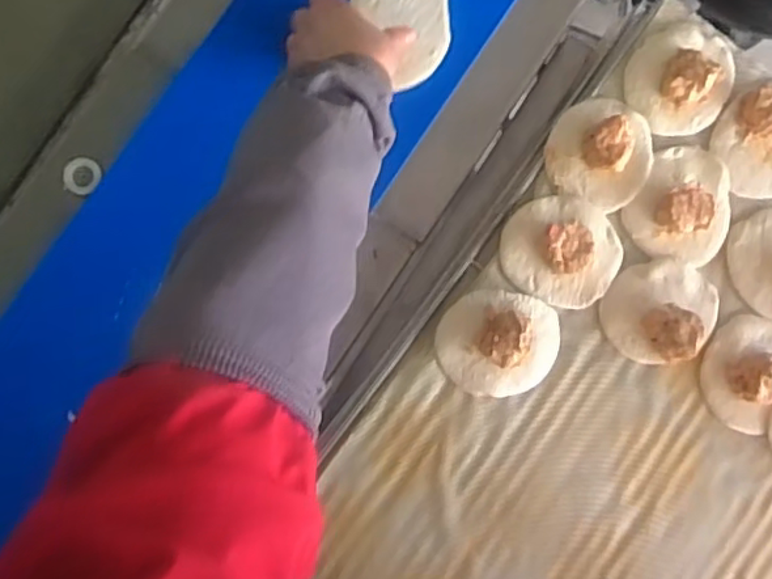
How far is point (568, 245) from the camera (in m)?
0.609
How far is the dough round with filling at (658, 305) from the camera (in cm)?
62.7
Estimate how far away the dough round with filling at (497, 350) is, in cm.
61.3
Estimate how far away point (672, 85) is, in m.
0.633
